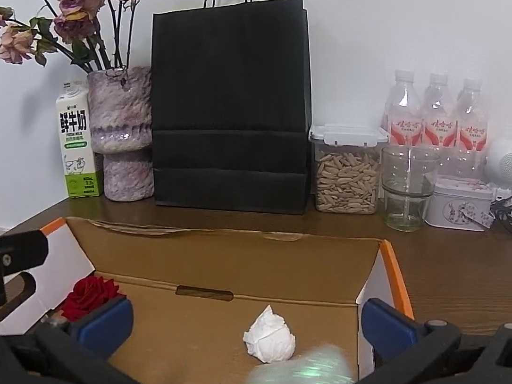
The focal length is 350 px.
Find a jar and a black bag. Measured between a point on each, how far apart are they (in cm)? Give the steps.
Jar: pixel (346, 154), depth ~ 49.5 cm
Black bag: pixel (230, 71), depth ~ 49.2 cm
Gap across the image ~ 21.1 cm
Depth gap = 49.5 - 49.2 = 0.3 cm
Straight-line distance = sqrt(gap across the image**2 + depth gap**2) = sqrt(21.1**2 + 0.3**2) = 21.1 cm
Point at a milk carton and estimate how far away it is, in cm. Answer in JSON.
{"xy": [78, 158], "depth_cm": 62.5}
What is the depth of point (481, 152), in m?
0.49
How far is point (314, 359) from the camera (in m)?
0.25
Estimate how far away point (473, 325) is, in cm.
26.5
